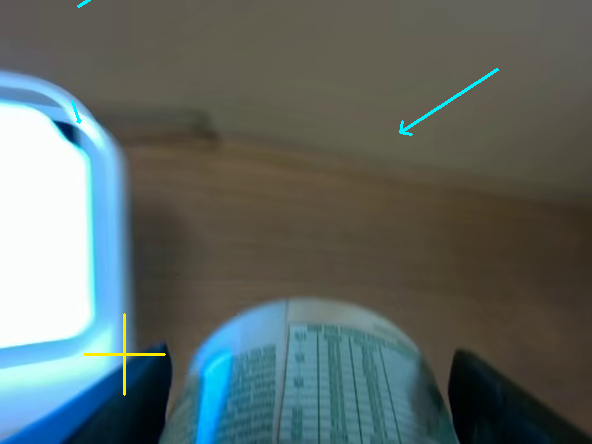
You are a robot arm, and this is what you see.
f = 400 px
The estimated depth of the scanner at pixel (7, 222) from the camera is 0.141 metres.
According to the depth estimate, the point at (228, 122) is 0.289 metres from the camera.
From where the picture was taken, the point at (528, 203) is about 0.498 metres away.
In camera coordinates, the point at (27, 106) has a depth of 0.152 metres.
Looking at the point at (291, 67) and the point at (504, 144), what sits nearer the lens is the point at (291, 67).
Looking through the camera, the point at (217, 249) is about 0.260 metres away.
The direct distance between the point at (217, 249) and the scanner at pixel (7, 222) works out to 0.130 metres.
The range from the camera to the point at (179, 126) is 0.284 metres.
